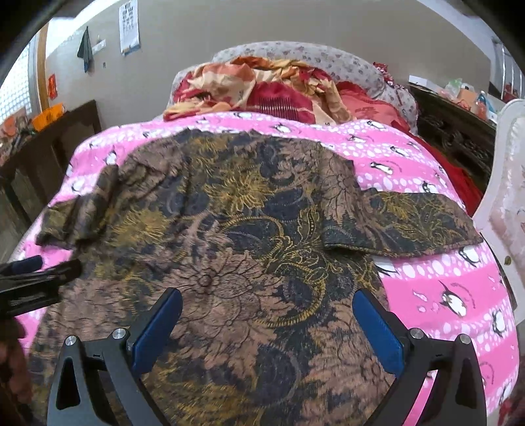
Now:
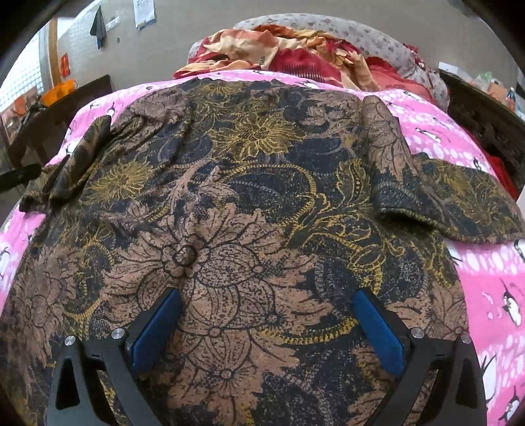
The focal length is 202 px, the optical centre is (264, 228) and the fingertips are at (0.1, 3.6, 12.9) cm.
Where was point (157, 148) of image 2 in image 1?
[165, 199]
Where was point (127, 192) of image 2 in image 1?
[150, 238]
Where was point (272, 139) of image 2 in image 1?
[252, 195]
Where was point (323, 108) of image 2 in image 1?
[290, 162]
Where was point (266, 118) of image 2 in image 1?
[247, 174]
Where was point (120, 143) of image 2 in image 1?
[130, 190]
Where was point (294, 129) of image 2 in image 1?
[268, 185]
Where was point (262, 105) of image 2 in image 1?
[244, 162]
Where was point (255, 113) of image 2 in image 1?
[238, 171]
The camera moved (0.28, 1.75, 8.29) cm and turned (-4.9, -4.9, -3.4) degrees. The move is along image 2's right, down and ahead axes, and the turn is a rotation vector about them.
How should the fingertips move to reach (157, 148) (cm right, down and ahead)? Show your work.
Same point in image 1: (165, 199)
Lens distortion: too large to triangulate
Depth by eye ≈ 19.1 cm
Right of the camera ≈ -12.0 cm
Down from the camera ≈ -9.0 cm
From the fingertips = (right, down, depth) − fingertips = (-12.0, -9.0, 19.1) − (0.1, 3.6, 12.9) = (-12.1, -12.6, 6.2) cm
Is that point where the fingertips would close? no
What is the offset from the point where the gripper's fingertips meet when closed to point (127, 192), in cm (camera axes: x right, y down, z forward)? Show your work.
Same point in image 1: (150, 238)
Lens distortion: too large to triangulate
Depth by eye ≈ 15.3 cm
Right of the camera ≈ -12.6 cm
Down from the camera ≈ -3.4 cm
From the fingertips = (right, down, depth) − fingertips = (-12.6, -3.4, 15.3) − (0.1, 3.6, 12.9) = (-12.7, -7.0, 2.4) cm
Is that point where the fingertips would close? no
